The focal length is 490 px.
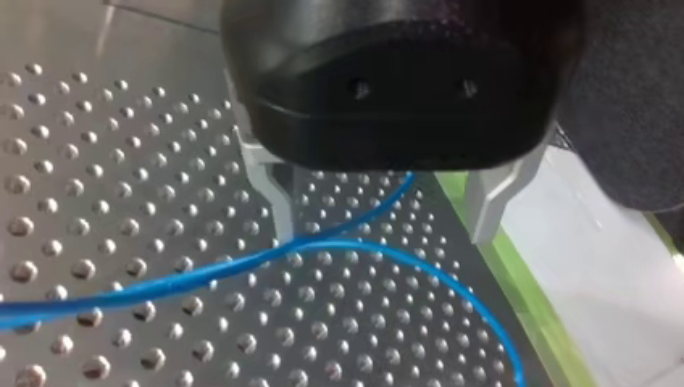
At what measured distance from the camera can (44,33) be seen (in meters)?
0.254

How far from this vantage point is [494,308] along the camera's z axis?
1.090 feet

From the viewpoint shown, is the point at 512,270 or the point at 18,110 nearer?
the point at 18,110

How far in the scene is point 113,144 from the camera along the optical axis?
23.7 centimetres

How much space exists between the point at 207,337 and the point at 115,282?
0.043 m

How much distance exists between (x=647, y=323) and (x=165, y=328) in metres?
0.441

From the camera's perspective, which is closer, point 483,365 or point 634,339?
point 483,365

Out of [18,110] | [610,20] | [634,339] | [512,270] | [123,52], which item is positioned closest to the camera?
[18,110]

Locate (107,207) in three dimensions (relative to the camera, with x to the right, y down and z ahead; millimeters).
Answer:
(-106, -1, 216)

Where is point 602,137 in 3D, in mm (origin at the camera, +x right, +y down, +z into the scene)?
(309, -86, 596)

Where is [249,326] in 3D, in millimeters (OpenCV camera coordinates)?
(-44, 53, 221)

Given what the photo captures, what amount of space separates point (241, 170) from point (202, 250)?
2.39 inches

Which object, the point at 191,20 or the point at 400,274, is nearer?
the point at 400,274

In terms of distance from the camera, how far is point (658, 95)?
540 millimetres

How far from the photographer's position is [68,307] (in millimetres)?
179

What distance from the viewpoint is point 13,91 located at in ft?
0.734

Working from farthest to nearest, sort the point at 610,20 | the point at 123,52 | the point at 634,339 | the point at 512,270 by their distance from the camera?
the point at 610,20
the point at 634,339
the point at 512,270
the point at 123,52

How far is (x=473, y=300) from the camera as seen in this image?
314 millimetres

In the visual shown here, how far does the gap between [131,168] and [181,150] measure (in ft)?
0.102

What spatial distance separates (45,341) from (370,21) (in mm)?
166

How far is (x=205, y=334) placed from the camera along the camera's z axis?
0.207 m

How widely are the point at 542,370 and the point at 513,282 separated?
6.6cm

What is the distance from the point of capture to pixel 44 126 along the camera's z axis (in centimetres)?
22.2
